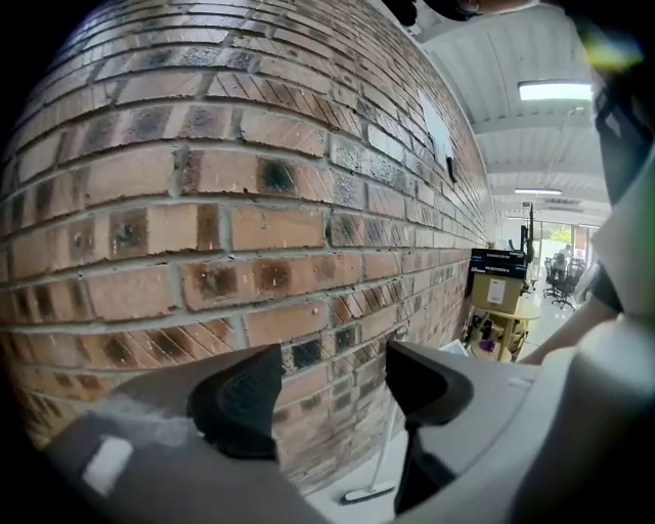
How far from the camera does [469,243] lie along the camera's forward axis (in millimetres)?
756

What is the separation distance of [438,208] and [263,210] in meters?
0.494

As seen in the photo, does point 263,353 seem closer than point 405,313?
Yes

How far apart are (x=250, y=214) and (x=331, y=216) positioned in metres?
0.102

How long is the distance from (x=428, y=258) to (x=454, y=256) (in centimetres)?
31.6

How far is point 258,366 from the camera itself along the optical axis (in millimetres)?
61

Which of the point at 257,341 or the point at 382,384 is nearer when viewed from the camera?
the point at 257,341

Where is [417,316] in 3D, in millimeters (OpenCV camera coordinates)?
(246, 145, 402)

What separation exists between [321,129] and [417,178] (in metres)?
0.267

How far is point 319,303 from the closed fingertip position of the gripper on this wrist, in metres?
0.102

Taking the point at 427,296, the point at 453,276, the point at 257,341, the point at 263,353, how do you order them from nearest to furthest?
the point at 263,353 → the point at 257,341 → the point at 427,296 → the point at 453,276

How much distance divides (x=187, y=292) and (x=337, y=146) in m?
0.260

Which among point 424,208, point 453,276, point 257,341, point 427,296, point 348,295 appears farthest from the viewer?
point 453,276

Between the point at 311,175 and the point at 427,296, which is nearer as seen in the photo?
the point at 311,175

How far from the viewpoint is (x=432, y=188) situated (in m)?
0.375

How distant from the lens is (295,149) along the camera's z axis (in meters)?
0.160

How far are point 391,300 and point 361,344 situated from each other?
0.109 meters

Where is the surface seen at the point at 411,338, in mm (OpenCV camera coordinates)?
(238, 213, 406)

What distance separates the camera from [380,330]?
11.89 inches

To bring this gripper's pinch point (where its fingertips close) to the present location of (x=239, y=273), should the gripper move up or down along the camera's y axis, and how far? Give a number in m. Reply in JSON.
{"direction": "up", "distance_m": 0.046}

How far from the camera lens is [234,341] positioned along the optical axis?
15.1 centimetres

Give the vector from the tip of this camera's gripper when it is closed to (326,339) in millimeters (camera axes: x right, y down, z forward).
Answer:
(-15, 59, 115)

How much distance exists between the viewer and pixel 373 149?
231 mm

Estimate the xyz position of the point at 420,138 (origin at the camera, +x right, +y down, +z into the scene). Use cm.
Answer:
(24.7, -35.8, 32.4)

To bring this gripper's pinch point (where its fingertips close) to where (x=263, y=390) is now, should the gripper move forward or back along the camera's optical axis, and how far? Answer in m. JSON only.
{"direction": "back", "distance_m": 0.049}

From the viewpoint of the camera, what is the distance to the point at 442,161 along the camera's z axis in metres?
0.415

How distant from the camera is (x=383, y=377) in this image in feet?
1.152
